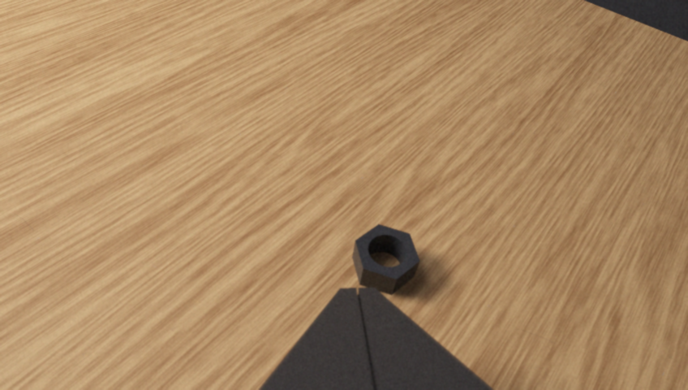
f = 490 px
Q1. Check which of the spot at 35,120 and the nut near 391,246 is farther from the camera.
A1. the spot at 35,120

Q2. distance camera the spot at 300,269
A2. 0.220 m

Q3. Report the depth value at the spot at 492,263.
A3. 0.231 m

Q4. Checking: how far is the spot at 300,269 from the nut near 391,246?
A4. 0.043 m

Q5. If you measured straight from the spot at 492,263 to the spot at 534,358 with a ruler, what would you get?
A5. 0.047 m

